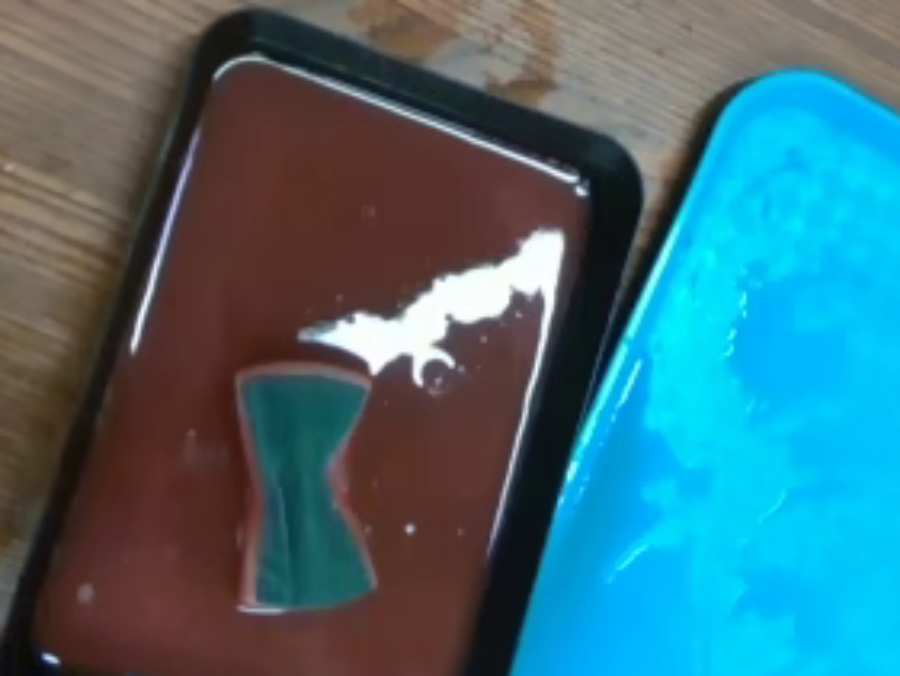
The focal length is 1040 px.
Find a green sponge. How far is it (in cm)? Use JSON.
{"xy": [296, 395], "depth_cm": 42.1}
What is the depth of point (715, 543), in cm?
46.9
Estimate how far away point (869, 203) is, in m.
0.49
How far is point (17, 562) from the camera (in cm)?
39.9
